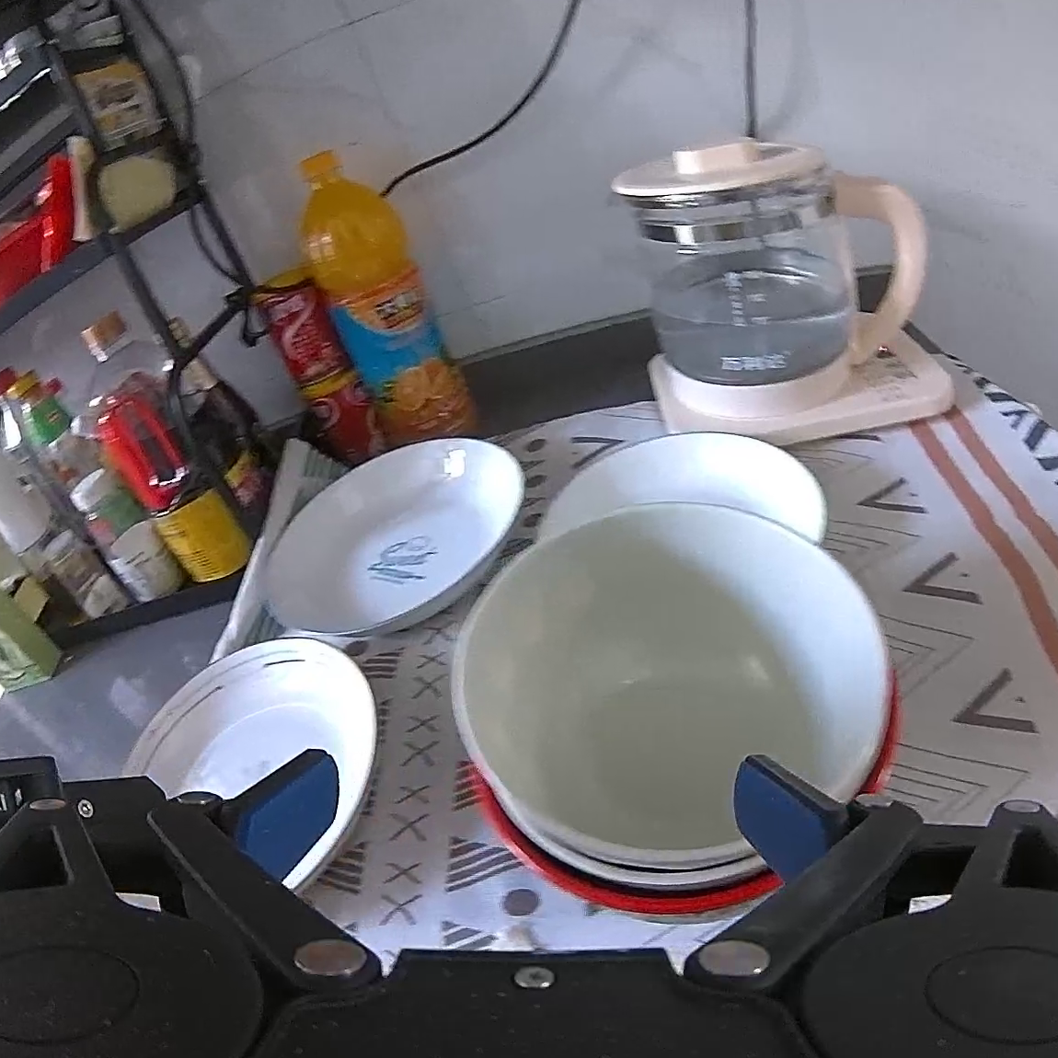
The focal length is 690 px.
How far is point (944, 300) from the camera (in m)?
0.566
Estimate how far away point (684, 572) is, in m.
0.288
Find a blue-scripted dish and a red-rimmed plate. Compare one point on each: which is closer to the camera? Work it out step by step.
Blue-scripted dish: pixel (396, 541), depth ≈ 52.1 cm
Red-rimmed plate: pixel (697, 895), depth ≈ 19.6 cm
Compare the depths: 19.6 < 52.1
Closer: red-rimmed plate
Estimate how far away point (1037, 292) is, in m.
0.544
